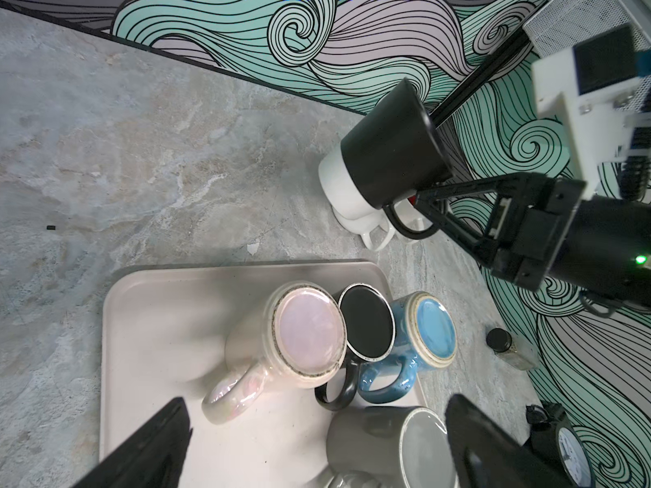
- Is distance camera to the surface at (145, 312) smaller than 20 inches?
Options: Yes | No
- Yes
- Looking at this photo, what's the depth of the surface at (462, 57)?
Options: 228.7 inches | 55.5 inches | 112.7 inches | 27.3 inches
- 27.3 inches
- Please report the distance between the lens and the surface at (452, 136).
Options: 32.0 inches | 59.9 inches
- 32.0 inches
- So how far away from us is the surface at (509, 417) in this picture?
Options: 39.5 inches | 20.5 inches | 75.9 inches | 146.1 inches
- 20.5 inches
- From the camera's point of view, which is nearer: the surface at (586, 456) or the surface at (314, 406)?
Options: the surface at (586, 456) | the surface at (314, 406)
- the surface at (314, 406)
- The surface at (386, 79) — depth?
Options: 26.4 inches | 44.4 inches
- 26.4 inches
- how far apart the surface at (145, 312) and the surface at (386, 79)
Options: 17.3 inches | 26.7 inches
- 26.7 inches
